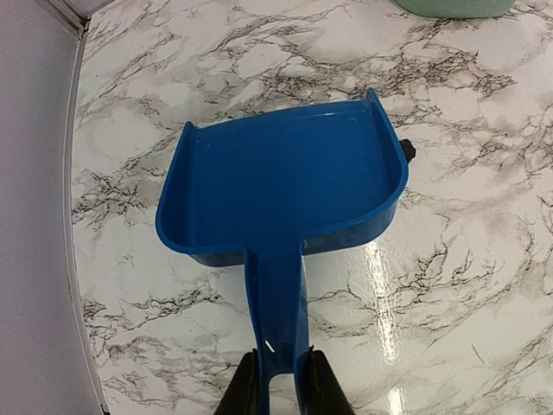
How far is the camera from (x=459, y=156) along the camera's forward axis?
237 millimetres

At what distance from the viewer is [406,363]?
221mm

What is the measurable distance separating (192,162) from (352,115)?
0.085 meters

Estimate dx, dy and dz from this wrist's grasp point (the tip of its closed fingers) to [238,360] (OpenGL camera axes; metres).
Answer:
(-0.041, -0.083, -0.152)

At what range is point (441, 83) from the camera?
248mm

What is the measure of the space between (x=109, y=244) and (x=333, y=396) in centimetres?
29.8

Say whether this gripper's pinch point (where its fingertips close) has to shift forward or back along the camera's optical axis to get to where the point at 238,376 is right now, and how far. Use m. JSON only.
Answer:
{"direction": "back", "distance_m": 0.019}

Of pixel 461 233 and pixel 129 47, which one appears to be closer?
pixel 461 233

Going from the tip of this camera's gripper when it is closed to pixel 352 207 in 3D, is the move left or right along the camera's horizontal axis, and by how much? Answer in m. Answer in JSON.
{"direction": "right", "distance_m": 0.029}

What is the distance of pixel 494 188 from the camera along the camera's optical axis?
0.747ft

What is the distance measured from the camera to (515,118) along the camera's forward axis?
23.1 centimetres

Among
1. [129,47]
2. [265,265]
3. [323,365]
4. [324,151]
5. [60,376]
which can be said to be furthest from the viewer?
[129,47]

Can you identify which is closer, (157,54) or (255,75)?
(255,75)

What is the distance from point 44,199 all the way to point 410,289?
43.6 cm

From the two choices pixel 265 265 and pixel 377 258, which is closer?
pixel 265 265

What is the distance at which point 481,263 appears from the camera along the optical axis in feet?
0.728

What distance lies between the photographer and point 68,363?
0.262 metres

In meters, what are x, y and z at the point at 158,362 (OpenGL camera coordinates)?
(-0.127, -0.154, -0.256)

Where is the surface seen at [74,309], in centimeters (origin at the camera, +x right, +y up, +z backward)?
(-25.7, -12.0, -28.6)

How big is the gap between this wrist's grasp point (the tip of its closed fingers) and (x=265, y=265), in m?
0.036

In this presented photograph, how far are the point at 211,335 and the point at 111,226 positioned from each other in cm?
16.0

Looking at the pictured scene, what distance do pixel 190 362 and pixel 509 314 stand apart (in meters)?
0.315

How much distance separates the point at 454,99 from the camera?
244 mm

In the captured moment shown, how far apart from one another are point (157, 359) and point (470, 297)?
31.1cm

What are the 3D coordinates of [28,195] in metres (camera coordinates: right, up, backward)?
(-0.325, 0.023, -0.277)

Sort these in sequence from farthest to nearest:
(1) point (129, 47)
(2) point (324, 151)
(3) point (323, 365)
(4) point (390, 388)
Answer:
1. (1) point (129, 47)
2. (4) point (390, 388)
3. (2) point (324, 151)
4. (3) point (323, 365)

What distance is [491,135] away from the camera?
234mm
